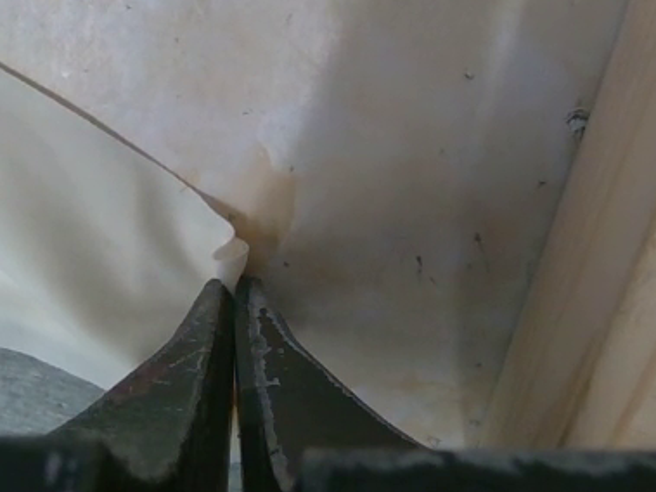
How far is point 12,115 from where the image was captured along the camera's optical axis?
14.3 centimetres

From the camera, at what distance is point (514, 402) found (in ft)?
0.410

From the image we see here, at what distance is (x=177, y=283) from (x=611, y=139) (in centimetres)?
8.8

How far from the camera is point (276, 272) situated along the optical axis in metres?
0.148

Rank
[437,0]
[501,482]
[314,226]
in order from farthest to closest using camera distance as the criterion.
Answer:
[314,226] > [437,0] > [501,482]

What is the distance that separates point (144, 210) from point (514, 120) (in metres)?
0.072

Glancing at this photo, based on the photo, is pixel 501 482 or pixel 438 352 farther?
pixel 438 352

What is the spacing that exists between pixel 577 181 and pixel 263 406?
6.3 centimetres

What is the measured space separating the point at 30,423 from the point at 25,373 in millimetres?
15

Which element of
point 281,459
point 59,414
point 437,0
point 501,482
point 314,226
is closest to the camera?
point 501,482

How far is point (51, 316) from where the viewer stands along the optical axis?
163 millimetres

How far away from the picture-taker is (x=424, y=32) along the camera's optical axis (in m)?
0.121

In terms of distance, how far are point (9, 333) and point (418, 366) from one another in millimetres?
93

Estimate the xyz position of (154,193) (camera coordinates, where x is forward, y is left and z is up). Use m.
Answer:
(0.145, 0.034, 0.010)

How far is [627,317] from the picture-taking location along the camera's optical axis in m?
0.082

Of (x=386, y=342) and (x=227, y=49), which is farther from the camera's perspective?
(x=386, y=342)

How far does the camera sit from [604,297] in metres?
0.088

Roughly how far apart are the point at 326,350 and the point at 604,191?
0.070 metres

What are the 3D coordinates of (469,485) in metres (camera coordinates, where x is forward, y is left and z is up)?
(0.034, -0.006, -0.010)

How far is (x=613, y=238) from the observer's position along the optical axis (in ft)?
0.295

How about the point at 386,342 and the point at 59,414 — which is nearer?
the point at 386,342

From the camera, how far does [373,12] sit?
121 millimetres

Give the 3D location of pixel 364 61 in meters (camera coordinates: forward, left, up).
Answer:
(0.125, -0.006, 0.031)
